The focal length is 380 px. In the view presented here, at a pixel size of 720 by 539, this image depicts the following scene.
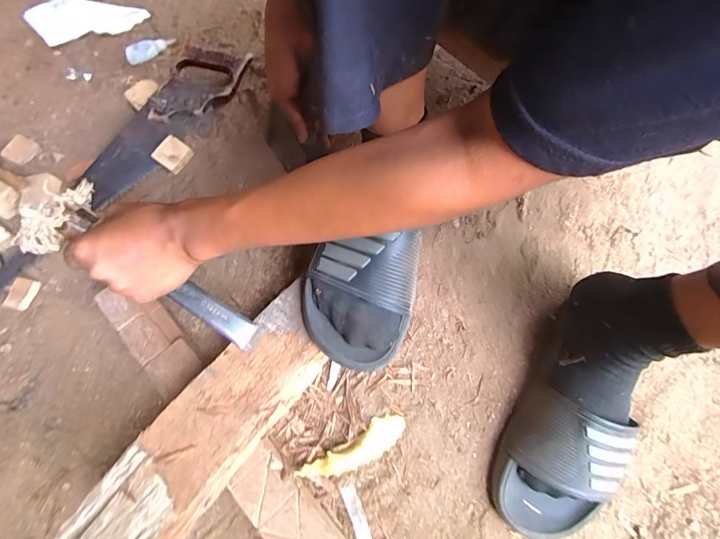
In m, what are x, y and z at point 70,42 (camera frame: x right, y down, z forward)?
(-0.479, -0.377, 0.637)

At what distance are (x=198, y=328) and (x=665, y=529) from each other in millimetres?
559

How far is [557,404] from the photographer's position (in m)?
0.370

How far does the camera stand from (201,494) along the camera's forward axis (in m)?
0.316

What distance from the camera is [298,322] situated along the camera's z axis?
380 mm

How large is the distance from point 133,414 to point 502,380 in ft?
1.395

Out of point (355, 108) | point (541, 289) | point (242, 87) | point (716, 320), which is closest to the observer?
point (355, 108)

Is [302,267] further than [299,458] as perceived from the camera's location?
Yes

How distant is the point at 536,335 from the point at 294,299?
28.2 cm

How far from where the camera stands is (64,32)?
0.635 m

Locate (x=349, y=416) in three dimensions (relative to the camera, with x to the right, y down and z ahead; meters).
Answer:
(-0.011, 0.160, 0.420)

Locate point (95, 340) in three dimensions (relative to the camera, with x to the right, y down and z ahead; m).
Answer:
(-0.327, 0.087, 0.476)

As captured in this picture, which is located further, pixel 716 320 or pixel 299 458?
pixel 299 458

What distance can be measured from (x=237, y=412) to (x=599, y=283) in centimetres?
38.5

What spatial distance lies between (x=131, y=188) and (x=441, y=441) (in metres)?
0.523

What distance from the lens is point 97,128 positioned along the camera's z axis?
2.004 feet

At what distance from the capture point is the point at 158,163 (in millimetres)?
553

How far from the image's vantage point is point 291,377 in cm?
35.9

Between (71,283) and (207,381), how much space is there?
30.2 centimetres

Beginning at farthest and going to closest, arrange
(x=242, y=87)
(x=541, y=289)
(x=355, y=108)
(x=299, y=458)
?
(x=242, y=87) → (x=541, y=289) → (x=299, y=458) → (x=355, y=108)

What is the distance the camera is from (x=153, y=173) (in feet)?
1.819

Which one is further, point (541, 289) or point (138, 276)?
point (541, 289)

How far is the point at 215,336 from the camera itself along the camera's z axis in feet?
1.517
